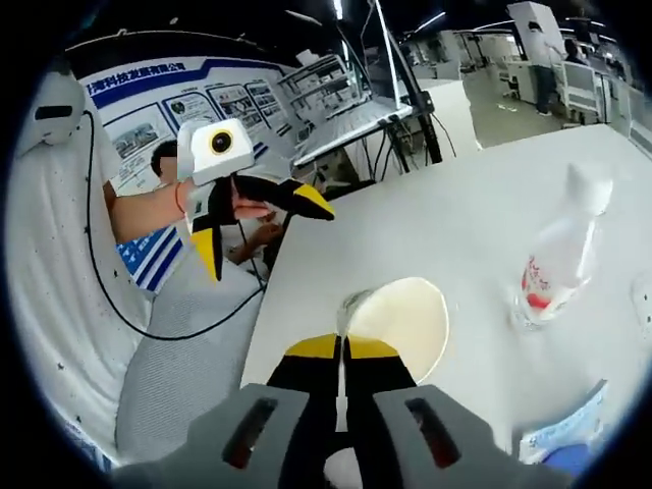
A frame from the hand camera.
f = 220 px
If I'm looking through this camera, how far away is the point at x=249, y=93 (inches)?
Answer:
104.9 inches
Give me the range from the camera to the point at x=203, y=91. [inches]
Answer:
68.9 inches
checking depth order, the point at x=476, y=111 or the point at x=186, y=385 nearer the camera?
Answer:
the point at x=186, y=385
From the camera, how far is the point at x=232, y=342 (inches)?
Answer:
11.6 inches
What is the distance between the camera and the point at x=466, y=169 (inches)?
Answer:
14.7 inches
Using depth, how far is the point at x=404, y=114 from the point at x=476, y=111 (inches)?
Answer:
132.5 inches
